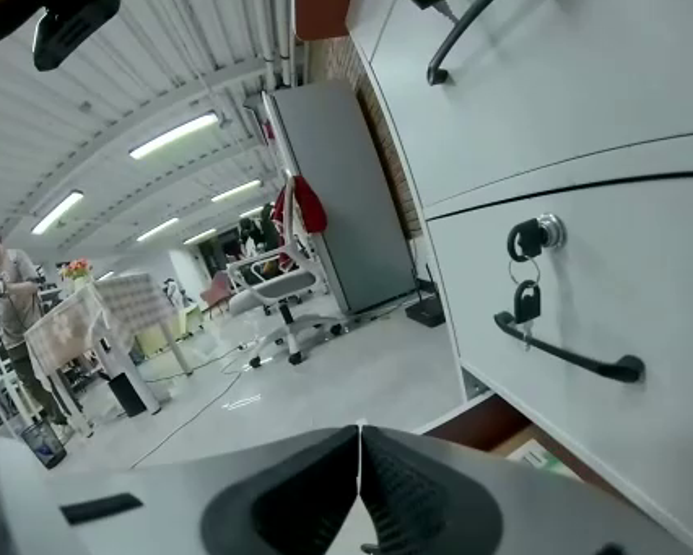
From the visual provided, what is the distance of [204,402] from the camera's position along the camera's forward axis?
41.07 inches

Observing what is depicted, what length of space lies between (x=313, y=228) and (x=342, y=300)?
486 millimetres

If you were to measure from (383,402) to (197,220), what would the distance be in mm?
4468

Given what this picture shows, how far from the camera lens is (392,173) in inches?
59.32

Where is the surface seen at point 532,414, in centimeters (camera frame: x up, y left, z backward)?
(-11.5, -16.2, -15.9)

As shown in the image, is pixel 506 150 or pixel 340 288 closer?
pixel 506 150

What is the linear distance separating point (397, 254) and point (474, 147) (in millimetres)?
1426

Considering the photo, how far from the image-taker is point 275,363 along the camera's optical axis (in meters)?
1.234

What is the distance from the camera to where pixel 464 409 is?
0.901 feet

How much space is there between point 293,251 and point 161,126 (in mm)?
3279

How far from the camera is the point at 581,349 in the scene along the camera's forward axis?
0.105 meters

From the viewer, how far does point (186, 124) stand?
8.166ft

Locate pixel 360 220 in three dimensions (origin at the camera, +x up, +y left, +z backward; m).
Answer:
(0.349, -0.083, -1.494)

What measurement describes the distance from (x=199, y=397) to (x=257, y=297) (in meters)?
0.663

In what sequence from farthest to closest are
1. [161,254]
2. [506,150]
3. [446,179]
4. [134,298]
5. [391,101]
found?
[161,254] → [134,298] → [391,101] → [446,179] → [506,150]

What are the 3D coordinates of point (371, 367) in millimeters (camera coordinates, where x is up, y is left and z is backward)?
(-336, -94, -880)

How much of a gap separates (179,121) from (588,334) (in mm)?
4169

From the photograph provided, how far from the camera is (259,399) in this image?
914 millimetres

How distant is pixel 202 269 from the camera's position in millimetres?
4202

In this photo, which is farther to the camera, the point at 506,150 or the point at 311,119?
the point at 311,119

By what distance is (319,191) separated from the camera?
1.445 m

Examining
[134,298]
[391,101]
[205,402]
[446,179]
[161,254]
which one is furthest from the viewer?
[161,254]

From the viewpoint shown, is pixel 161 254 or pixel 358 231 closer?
pixel 358 231
